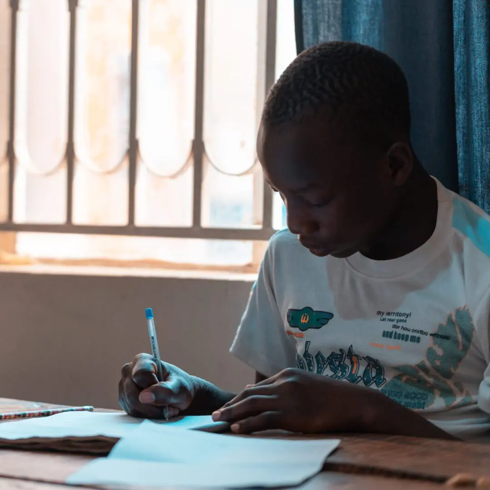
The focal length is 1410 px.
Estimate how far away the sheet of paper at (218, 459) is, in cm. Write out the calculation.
Edge pixels: (91, 460), (323, 465)
Actual size ~ 22.0 cm
Apparent size = sqrt((323 - 91)**2 + (465 - 460)**2) = 232 px
Depth = focal length * actual size / apparent size = 1410 * 22.0 / 232 = 133.7 cm
